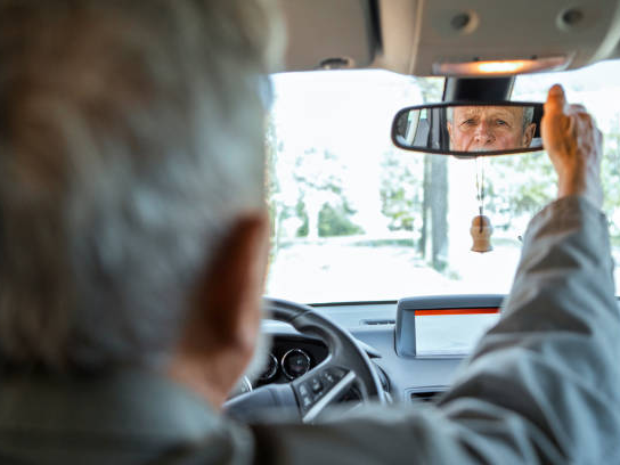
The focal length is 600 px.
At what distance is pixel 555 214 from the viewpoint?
106 centimetres

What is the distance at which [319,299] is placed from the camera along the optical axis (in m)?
3.02

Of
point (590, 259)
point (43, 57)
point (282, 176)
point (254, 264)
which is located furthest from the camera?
point (282, 176)

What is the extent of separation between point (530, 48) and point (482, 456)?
1000mm

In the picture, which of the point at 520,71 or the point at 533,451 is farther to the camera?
the point at 520,71

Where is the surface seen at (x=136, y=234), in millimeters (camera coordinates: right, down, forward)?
(-160, 2, 556)

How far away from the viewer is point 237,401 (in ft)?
5.98

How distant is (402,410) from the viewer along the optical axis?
0.75m

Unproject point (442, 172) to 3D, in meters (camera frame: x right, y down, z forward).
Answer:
(0.77, -0.35, 3.44)

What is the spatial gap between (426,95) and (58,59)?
2470mm

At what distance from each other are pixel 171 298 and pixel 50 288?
0.36ft

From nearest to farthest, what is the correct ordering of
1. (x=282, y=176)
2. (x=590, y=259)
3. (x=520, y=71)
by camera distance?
(x=590, y=259) → (x=520, y=71) → (x=282, y=176)

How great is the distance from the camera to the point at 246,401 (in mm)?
1829

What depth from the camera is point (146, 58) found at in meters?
0.54

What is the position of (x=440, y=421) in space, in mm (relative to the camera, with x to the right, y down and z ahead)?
(168, 243, 768)

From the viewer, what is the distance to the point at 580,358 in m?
0.88

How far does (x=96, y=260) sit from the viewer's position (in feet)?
1.80

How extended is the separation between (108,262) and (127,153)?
0.10m

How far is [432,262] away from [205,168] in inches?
121

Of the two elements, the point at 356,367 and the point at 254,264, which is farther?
the point at 356,367

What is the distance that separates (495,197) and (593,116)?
6.84ft

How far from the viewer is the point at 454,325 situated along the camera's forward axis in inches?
98.5

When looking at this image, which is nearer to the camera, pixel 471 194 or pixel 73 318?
pixel 73 318
